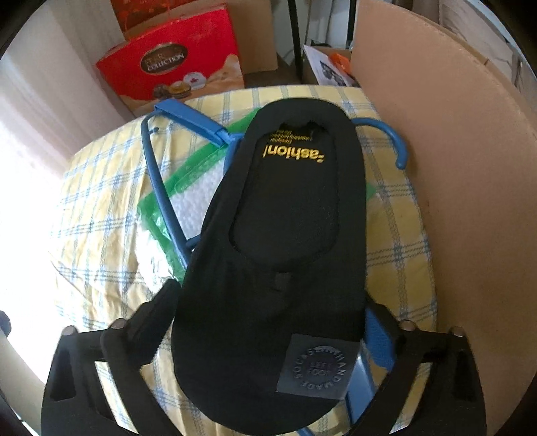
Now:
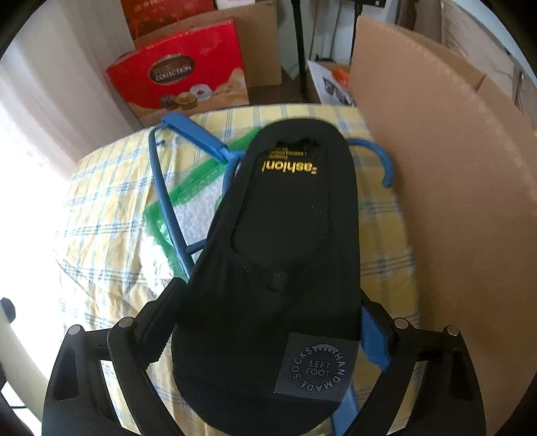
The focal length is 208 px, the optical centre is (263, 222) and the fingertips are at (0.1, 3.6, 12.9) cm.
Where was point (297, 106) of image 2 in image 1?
[298, 86]
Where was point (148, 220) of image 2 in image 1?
[143, 214]
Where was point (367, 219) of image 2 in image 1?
[380, 203]
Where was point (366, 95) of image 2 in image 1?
[371, 75]
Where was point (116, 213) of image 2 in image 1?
[110, 208]
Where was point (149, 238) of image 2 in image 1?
[145, 233]
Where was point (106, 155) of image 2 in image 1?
[97, 149]
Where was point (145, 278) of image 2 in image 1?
[142, 277]
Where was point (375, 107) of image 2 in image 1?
[382, 87]
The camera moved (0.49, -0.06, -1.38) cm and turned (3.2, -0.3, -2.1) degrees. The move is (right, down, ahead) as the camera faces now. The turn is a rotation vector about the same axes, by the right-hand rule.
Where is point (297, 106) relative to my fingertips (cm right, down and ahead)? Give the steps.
In image 1: (298, 86)
Lens distortion: too large to triangulate
Depth by eye ~ 19.8 cm
Right of the camera ~ 3.8 cm
Down from the camera ~ -12.7 cm
From the fingertips = (right, down, depth) - fingertips = (3.8, -12.7, 19.8) - (0.1, 3.6, 12.9) = (3.7, -16.3, 6.9) cm
Between the fingers? no
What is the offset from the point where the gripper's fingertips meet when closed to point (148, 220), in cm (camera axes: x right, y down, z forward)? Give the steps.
In image 1: (143, 214)
Lens distortion: too large to triangulate
Depth by eye ~ 15.6 cm
Right of the camera ~ -9.7 cm
Down from the camera ~ -0.2 cm
From the fingertips = (right, down, depth) - fingertips = (-9.7, -0.2, 15.6) - (0.1, 3.6, 12.9) = (-9.8, -3.8, 2.7) cm
Between the fingers? no
